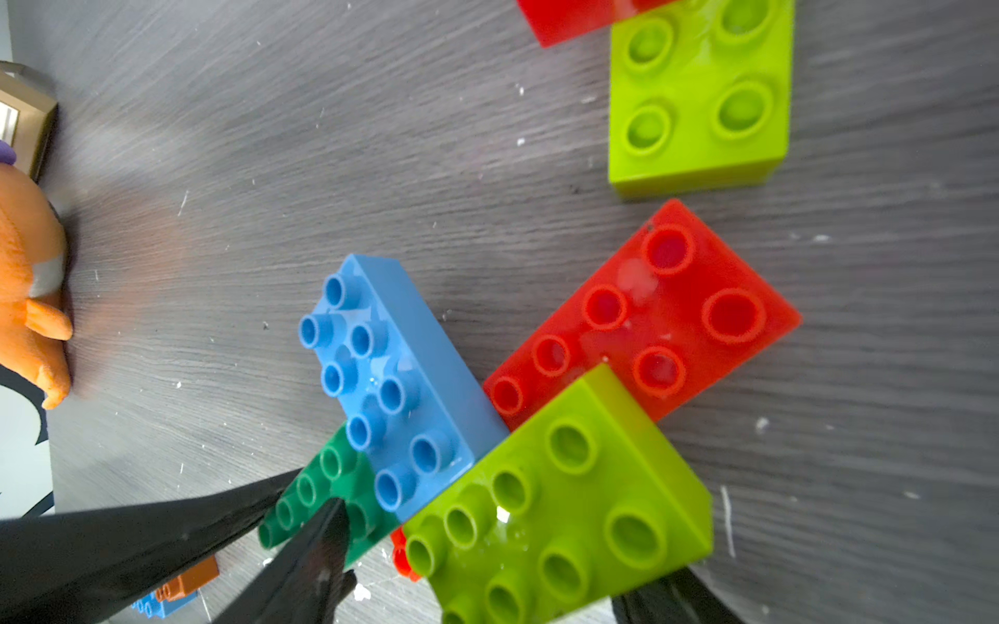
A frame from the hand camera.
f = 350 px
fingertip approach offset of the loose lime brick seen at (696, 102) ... 2.0 cm
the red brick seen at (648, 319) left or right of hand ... right
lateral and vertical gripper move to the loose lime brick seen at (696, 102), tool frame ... right by 4.4 cm, up by 9.2 cm
